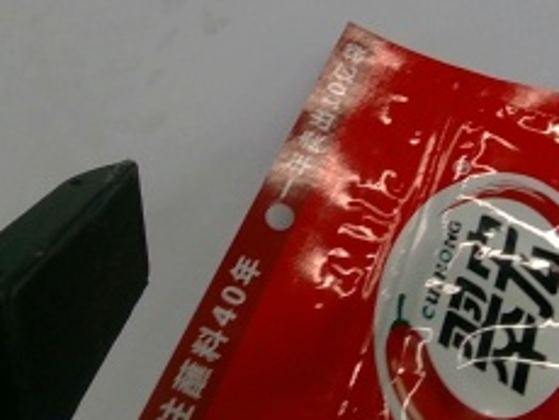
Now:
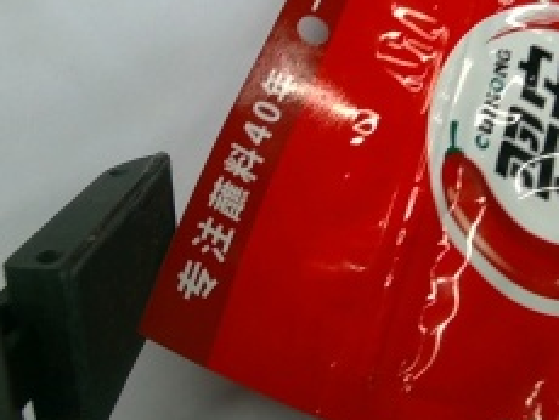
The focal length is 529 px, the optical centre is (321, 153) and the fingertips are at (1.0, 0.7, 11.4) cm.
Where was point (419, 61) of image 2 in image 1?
[374, 237]
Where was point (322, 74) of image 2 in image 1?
[284, 257]
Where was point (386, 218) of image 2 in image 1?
[331, 391]
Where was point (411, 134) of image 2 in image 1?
[361, 309]
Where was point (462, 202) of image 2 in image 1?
[403, 374]
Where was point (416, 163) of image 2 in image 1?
[363, 337]
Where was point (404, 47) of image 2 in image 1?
[362, 224]
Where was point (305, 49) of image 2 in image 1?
[271, 235]
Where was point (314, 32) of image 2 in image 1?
[281, 219]
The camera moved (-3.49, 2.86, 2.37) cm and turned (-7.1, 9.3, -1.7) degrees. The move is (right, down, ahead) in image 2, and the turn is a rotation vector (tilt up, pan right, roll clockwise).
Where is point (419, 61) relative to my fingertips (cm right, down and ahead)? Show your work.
Same point in image 1: (374, 237)
Lens distortion: small
With the camera's turn undone = (374, 237) rotated by (7.1, -9.3, 1.7) degrees = (286, 171)
Shift in x = 286 - 419 = -133 px
Pixels from centre = 286 - 321 = -35 px
Depth = (focal length * move right - pixels from centre * move ahead) / shift = (529 * (-3.49) - (-35) * 2.37) / (-133) = (-1846.21 - (-82.95)) / (-133) = -1763.26 / (-133) = 13.3 cm
Right of the camera = (x - centre x) * depth / focal length = (419 - 321) * 13.3 / 529 = 2.5 cm
Down from the camera = (y - centre y) * depth / focal length = (61 - 153) * 13.3 / 529 = -2.3 cm
From the fingertips = (right, down, depth) - fingertips = (2.5, -2.3, 13.3) - (1.0, 0.7, 11.4) = (1.5, -3.0, 1.9) cm
Between the fingers? no
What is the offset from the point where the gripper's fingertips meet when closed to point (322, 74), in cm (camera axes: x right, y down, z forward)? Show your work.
Same point in image 1: (284, 257)
Lens distortion: small
With the camera's turn undone = (284, 257) rotated by (7.1, -9.3, 1.7) degrees = (195, 189)
Shift in x = 195 - 322 = -127 px
Pixels from centre = 195 - 321 = -126 px
Depth = (focal length * move right - pixels from centre * move ahead) / shift = (529 * (-3.49) - (-126) * 2.37) / (-127) = (-1846.21 - (-298.62)) / (-127) = -1547.59 / (-127) = 12.2 cm
Right of the camera = (x - centre x) * depth / focal length = (322 - 321) * 12.2 / 529 = 0.0 cm
Down from the camera = (y - centre y) * depth / focal length = (74 - 153) * 12.2 / 529 = -1.8 cm
From the fingertips = (right, down, depth) - fingertips = (0.0, -1.8, 12.2) - (1.0, 0.7, 11.4) = (-1.0, -2.5, 0.8) cm
Between the fingers? no
